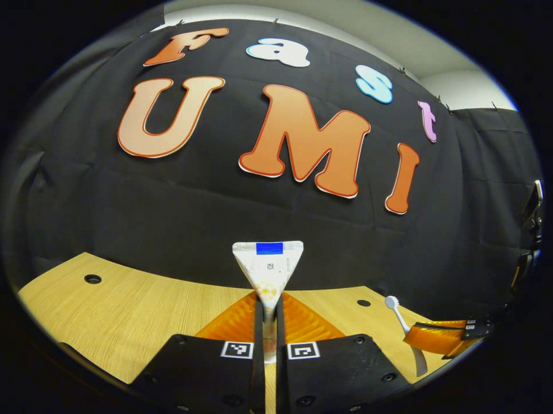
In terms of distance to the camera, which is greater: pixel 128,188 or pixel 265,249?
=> Pixel 128,188.
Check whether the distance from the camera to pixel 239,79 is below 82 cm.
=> Yes.
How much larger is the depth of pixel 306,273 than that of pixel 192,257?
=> 10.1 cm.
